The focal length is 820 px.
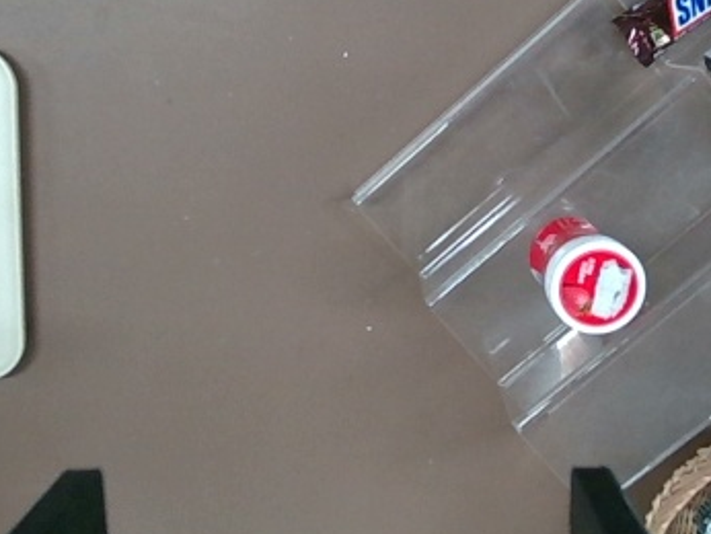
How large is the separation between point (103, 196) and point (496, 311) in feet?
0.99

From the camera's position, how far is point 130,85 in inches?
23.34

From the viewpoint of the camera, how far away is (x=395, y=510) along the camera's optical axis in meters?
0.66

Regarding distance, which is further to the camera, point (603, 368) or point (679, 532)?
point (679, 532)

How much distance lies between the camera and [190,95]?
59.1 cm

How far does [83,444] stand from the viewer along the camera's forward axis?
67.5cm

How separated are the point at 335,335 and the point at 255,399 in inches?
3.23

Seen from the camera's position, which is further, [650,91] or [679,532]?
[679,532]

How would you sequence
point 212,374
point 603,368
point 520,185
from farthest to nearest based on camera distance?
point 212,374 > point 520,185 > point 603,368

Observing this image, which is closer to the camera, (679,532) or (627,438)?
(627,438)

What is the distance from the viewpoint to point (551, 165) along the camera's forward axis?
1.899 feet

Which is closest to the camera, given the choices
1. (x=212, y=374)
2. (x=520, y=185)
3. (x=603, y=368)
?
(x=603, y=368)

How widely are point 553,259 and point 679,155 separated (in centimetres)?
21.1

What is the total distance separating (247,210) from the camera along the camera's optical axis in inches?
23.92

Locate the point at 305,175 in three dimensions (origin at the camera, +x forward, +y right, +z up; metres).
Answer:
(0.598, -0.037, 0.067)

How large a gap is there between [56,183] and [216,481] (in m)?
0.26

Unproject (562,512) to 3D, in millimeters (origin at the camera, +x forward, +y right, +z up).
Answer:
(679, 169, -199)

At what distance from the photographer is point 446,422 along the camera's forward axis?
63.7cm

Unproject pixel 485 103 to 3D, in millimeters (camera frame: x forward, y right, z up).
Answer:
(573, 93, 117)

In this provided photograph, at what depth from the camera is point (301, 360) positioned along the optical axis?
633 millimetres

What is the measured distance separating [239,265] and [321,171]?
0.313 ft

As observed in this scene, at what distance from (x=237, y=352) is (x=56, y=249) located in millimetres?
156

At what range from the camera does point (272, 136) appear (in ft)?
1.95
